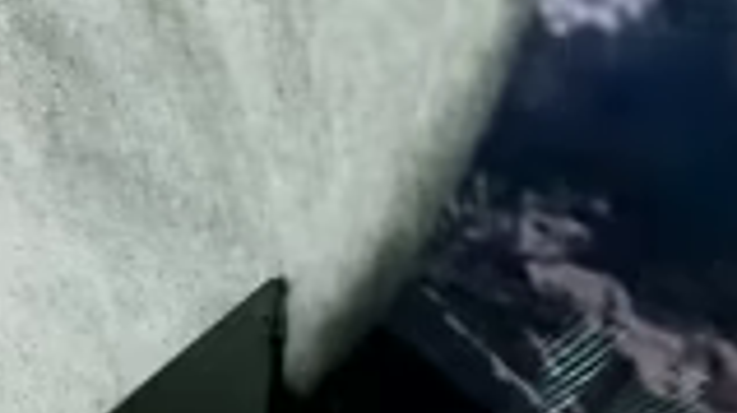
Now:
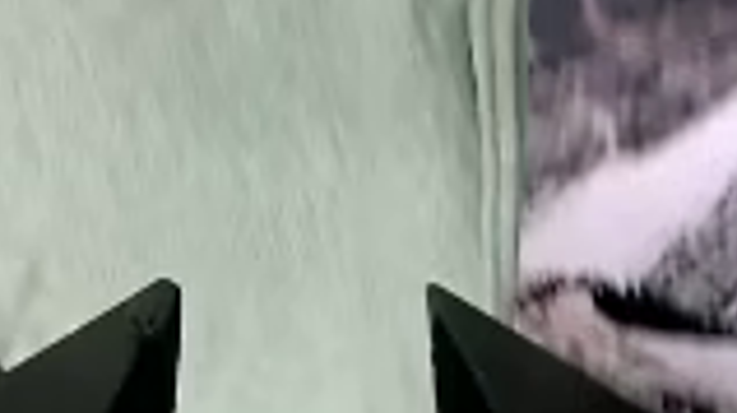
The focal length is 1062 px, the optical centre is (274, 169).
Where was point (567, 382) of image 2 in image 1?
on the gripper
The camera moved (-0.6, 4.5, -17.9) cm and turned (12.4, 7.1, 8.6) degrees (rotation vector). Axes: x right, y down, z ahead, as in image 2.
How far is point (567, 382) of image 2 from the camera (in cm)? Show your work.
Same point in image 1: it moves with the camera, so can't triangulate
Depth ≈ 13.3 cm
